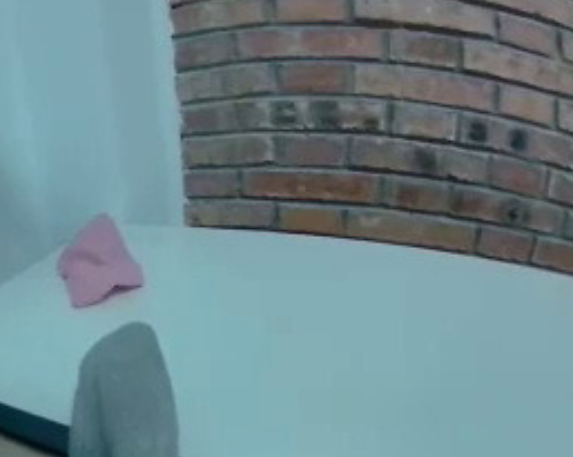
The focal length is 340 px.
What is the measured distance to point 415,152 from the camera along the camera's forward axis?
61.0 centimetres

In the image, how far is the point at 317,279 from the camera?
0.320m

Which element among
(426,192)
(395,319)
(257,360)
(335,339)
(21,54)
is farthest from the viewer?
(426,192)

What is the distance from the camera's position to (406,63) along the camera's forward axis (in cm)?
57.5

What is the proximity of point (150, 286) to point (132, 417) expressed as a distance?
0.192 metres

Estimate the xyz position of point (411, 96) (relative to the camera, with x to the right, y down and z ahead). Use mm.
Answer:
(208, -211, 588)

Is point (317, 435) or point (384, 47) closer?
point (317, 435)

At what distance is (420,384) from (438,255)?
245 mm

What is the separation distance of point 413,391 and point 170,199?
1.684 feet

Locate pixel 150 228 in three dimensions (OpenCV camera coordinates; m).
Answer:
(-0.177, -0.005, 0.435)

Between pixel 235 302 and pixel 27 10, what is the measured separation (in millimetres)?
496

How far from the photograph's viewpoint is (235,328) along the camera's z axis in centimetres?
23.0

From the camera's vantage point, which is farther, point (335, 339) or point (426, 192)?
point (426, 192)

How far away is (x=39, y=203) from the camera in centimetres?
43.8

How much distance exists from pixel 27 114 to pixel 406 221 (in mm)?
638

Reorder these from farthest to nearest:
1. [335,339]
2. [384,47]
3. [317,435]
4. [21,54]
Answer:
[384,47] → [21,54] → [335,339] → [317,435]

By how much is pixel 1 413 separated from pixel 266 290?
8.70 inches

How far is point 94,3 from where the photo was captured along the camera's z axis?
0.374m

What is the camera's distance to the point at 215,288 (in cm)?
28.3

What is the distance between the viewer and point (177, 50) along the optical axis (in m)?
0.573

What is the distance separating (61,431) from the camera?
105 millimetres

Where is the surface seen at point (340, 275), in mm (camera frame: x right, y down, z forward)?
(50, 42, 335)

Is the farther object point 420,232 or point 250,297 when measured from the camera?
point 420,232
